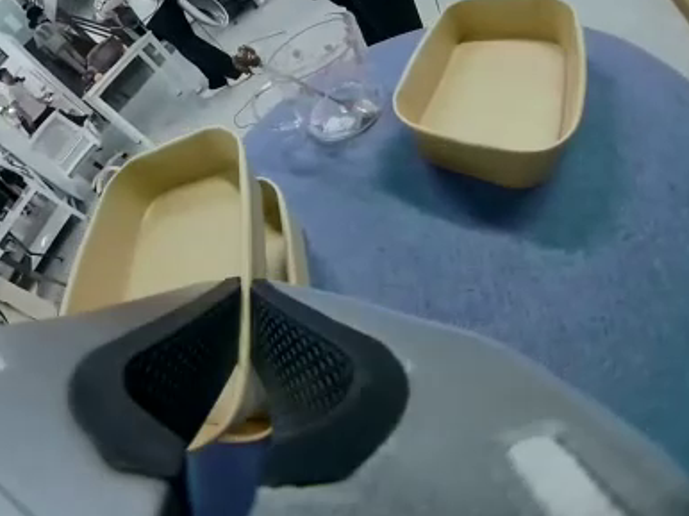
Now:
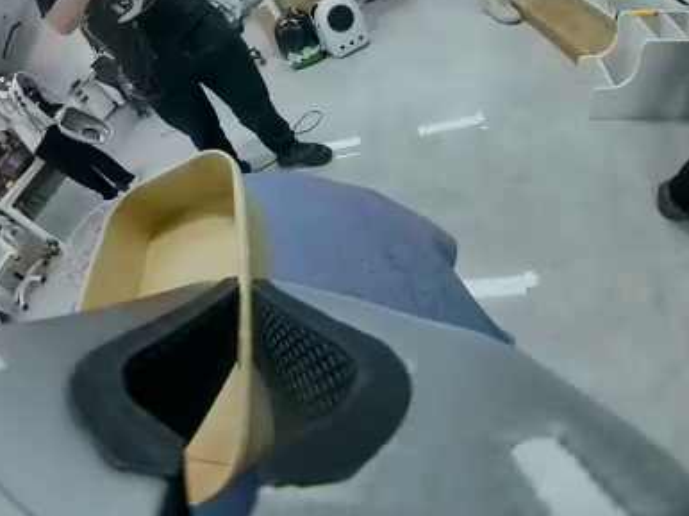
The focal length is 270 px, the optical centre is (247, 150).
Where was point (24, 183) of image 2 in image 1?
[113, 74]
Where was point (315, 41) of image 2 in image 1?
out of view
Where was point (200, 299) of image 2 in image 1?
on the gripper
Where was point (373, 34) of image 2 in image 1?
out of view
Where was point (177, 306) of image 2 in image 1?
on the gripper
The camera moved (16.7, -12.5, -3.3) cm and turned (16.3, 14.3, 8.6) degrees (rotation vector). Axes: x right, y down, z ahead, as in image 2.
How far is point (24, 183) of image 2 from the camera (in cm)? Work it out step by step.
Same point in image 1: (113, 74)
Lens distortion: too large to triangulate
Depth by eye ≈ 187.9 cm
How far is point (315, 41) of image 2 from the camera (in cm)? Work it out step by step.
Same point in image 1: out of view, so can't triangulate
Depth by eye ≈ 188.3 cm
